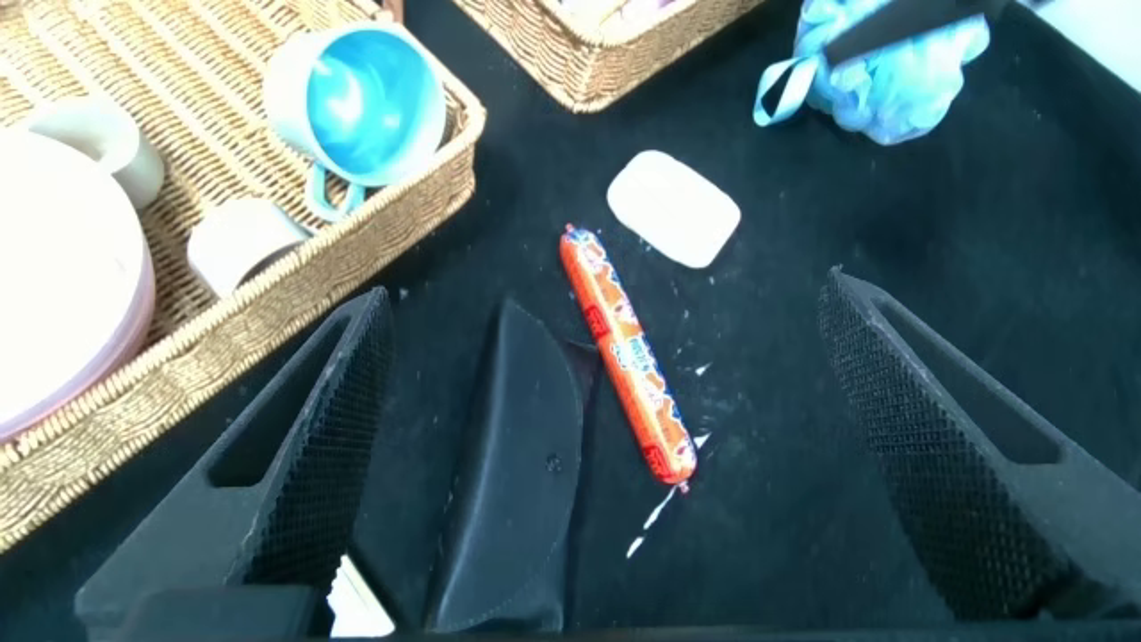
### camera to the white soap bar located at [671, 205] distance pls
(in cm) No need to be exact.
40cm

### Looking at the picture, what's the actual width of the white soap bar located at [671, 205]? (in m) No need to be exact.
0.09m

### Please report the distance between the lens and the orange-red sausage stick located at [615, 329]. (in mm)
341mm

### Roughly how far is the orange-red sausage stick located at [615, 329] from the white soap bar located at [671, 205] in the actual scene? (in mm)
115mm

